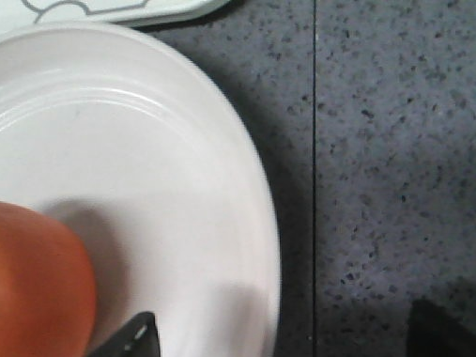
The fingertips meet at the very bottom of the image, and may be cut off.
Distance from the claw tips to the plate at column 110, row 136 is estimated at 11.7 centimeters.
The in-plane displacement between the gripper axis and the orange amounts to 7.2 centimeters to the left and 0.2 centimeters up.
The forward offset of the orange from the gripper's fingertips along the tool axis is 1.9 centimeters.
